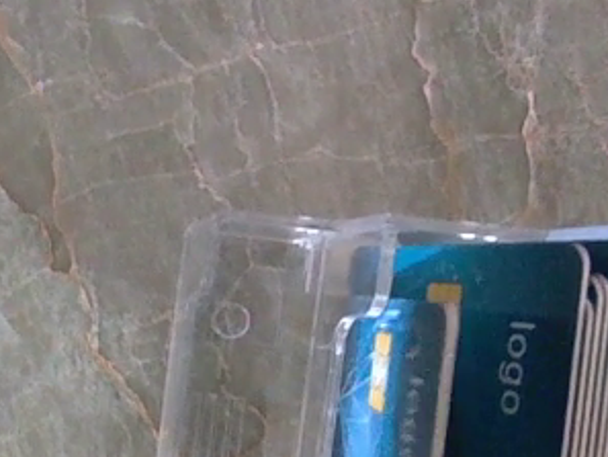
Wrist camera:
### The surface at 144,187 is how far from the camera?
6.3 inches

### Looking at this photo, what's the depth of the surface at 555,220?
6.6 inches

### Report the depth value at the surface at 21,119.
6.3 inches

### Estimate the camera's range to the surface at 598,97.
6.7 inches

### What depth does the camera see the surface at 473,216 at?
6.6 inches

